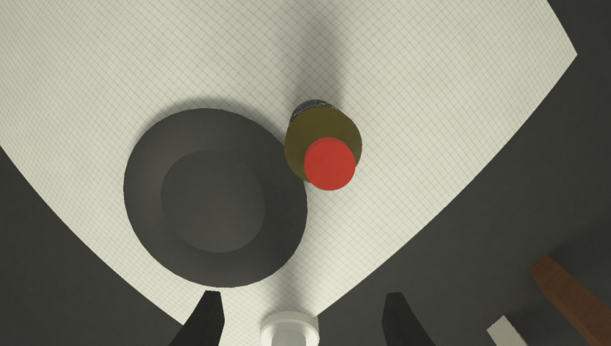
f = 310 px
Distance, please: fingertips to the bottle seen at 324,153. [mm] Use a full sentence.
Distance from the claw tips to the bottle seen at 324,153 is estimated at 91 mm.
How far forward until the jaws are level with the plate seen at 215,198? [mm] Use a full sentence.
For the fingertips to be even with the plate seen at 215,198, the arm must advance 246 mm.
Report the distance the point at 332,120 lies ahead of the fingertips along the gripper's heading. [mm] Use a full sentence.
The forward offset of the point at 332,120 from the gripper's fingertips along the approach axis is 116 mm.
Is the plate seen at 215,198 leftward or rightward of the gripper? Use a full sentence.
The plate seen at 215,198 lies to the gripper's left.
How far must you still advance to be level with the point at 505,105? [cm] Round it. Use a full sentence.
The axial distance from the jaws to the point at 505,105 is 25 cm.
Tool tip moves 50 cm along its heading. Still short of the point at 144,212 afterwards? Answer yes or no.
no
